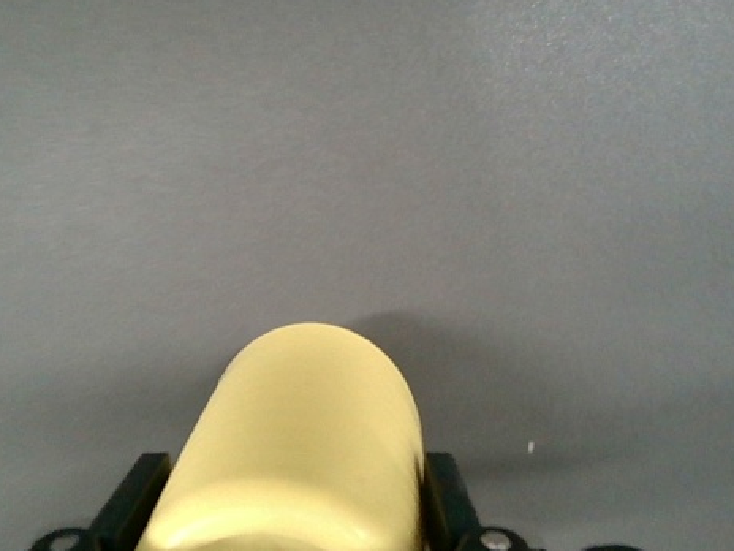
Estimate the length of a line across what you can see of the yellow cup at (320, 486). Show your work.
Actual size ≈ 5.4 cm
Endpoints: (165, 486), (418, 486)
Size in the image = 418 − 165 = 253 px
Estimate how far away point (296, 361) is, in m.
0.162
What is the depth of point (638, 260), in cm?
20.9
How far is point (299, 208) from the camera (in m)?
0.219
